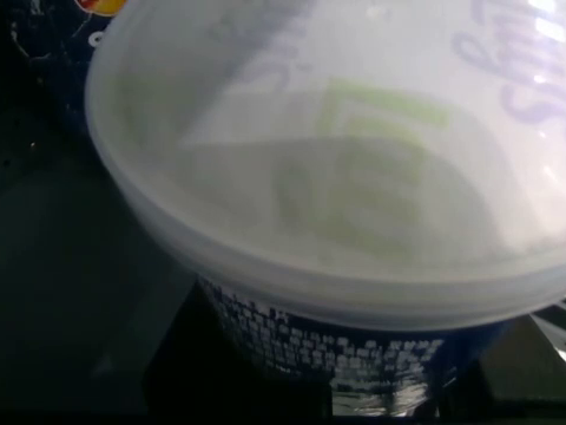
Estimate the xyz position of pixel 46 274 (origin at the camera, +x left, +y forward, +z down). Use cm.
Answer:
(17.6, 29.7, 4.6)

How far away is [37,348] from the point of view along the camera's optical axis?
0.27 m

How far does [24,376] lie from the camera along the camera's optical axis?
25.9 cm

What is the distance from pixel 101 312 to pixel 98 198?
0.326 ft

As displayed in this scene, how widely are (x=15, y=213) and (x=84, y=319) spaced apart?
0.11 meters

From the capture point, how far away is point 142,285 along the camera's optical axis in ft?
0.96

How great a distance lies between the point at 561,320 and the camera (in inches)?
18.14

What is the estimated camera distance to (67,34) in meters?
0.24

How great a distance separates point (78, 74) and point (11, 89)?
7.2 cm

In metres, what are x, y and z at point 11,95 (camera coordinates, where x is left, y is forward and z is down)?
(0.202, 0.299, -0.087)

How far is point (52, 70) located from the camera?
266 millimetres

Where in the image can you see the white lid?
(379,154)

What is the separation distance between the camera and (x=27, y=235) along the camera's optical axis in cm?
31.2

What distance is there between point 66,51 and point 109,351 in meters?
0.20

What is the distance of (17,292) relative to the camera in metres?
0.29
